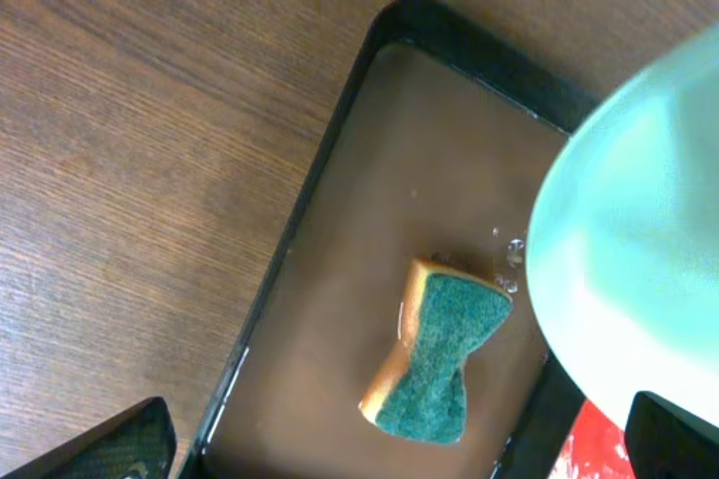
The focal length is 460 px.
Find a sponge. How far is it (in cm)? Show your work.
Pixel: (456, 307)
Opposite edges: (406, 438), (465, 275)
Size in pixels = √((465 - 406)² + (438 - 275)²) = 173 px
Real size ≈ 9.0 cm
Depth = focal length · real size / size in pixels = 460 · 9.0 / 173 = 23.9 cm
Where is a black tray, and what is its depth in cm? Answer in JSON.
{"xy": [417, 23], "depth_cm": 22.6}
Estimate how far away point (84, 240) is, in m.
0.220
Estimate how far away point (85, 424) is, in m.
0.232
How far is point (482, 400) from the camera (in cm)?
28.5
